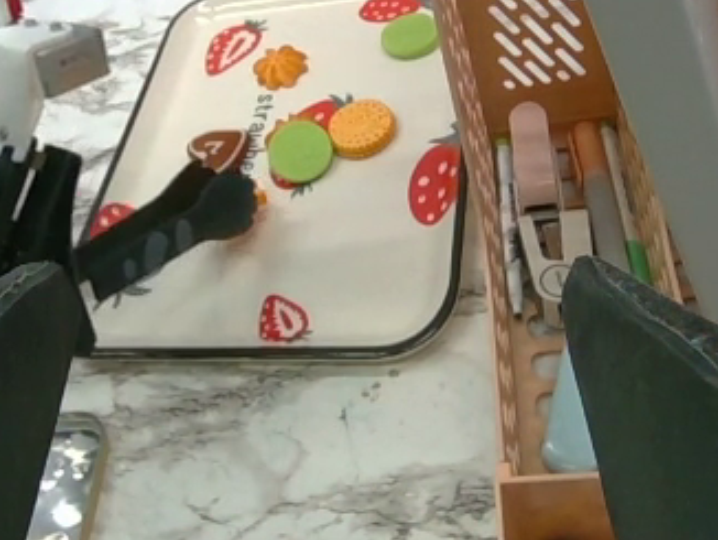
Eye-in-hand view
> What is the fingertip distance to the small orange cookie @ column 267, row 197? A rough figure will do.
About 0.44 m.
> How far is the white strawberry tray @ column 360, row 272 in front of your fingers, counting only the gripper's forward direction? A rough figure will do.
That'd be 0.21 m.
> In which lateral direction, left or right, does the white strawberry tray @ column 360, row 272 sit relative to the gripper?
For the white strawberry tray @ column 360, row 272, it's right.
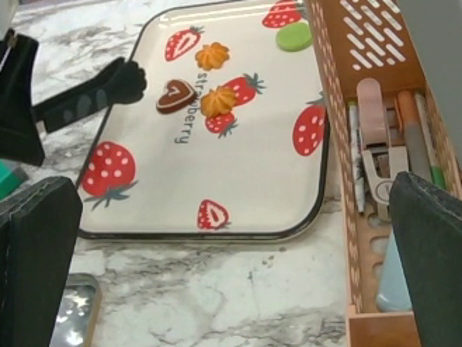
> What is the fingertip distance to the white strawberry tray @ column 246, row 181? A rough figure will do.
About 0.39 m.
